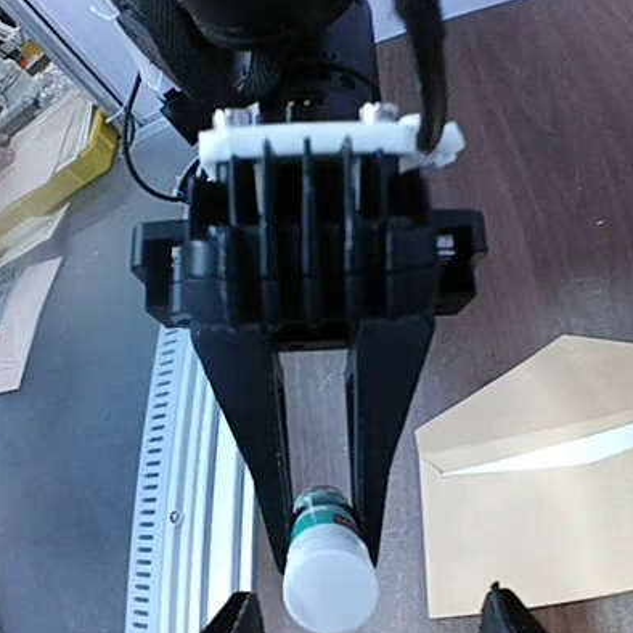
Which way would a fan aimed from the plain white strip seen at column 588, row 450 at the glue stick seen at column 331, row 588 push the air, right or left as seen by the camera?
left
Is a rightward move in the image the correct choice for getting from the plain white strip seen at column 588, row 450 to the glue stick seen at column 331, row 588?
no
